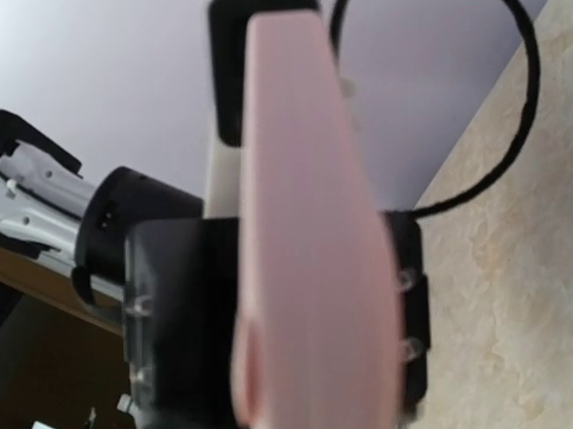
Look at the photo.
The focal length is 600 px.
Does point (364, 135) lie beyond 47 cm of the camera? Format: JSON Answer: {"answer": true}
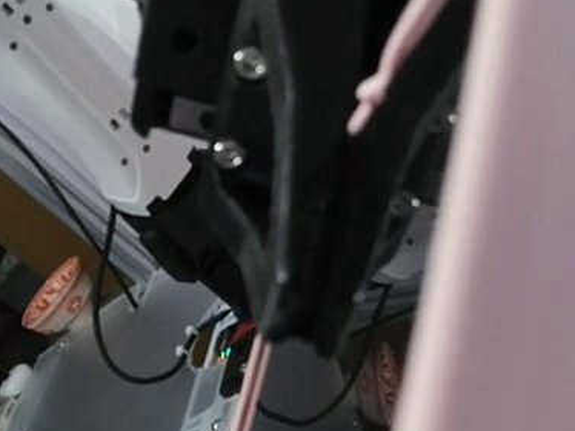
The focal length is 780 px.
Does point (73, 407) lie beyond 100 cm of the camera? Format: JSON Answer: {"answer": false}
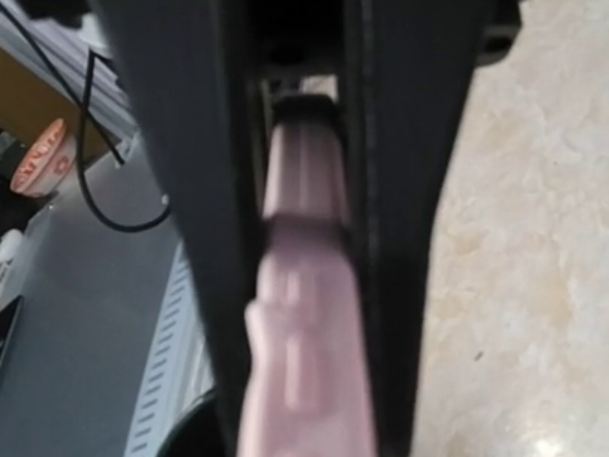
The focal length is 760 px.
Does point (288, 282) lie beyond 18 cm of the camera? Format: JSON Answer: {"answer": false}
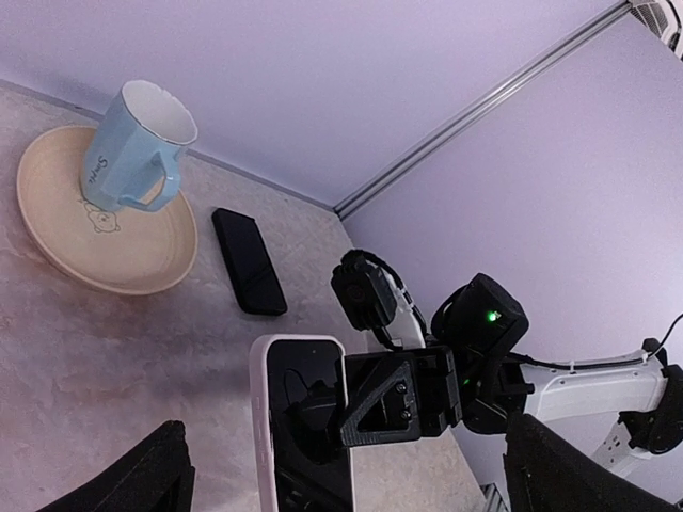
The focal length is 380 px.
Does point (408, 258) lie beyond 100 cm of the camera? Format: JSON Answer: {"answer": false}
